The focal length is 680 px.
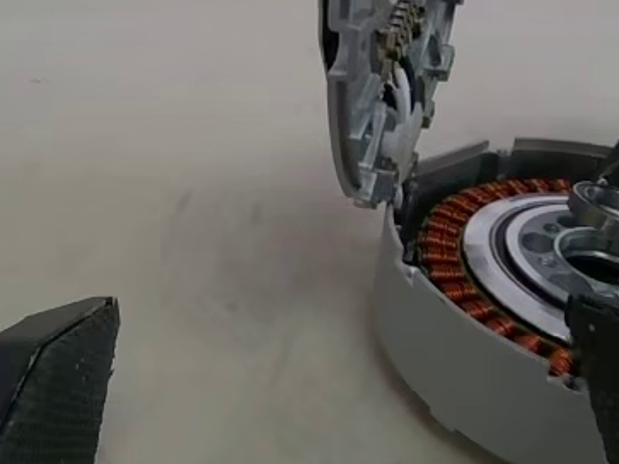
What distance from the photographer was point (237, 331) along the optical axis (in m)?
0.153

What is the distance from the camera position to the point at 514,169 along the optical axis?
17.7cm

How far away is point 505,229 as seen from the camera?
151mm

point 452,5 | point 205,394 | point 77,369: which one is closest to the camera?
point 77,369

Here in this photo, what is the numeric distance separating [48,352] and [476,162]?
0.402ft

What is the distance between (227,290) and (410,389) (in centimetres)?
5.0

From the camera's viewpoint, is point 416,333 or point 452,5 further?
point 452,5

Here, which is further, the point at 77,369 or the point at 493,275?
the point at 493,275

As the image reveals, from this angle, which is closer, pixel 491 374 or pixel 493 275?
pixel 491 374

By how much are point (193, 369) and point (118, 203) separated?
0.233ft

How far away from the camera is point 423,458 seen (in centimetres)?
12.8

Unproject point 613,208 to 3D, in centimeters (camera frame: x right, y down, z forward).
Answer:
(6.3, -0.5, 14.5)

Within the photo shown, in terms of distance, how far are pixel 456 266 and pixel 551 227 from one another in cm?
2.6

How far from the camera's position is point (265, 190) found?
20.5 cm

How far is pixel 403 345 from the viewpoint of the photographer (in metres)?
0.132

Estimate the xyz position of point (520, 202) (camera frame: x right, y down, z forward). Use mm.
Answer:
(49, -7, 161)

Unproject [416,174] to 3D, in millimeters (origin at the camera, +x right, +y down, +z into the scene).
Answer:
(24, -13, 156)

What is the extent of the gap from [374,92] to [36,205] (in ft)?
0.394

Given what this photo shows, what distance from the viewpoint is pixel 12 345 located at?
75 millimetres

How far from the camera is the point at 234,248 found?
18.0cm

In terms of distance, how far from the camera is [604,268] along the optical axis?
0.473 feet

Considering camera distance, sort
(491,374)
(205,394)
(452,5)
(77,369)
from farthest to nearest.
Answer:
1. (452,5)
2. (205,394)
3. (491,374)
4. (77,369)

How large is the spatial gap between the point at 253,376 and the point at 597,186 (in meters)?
0.084
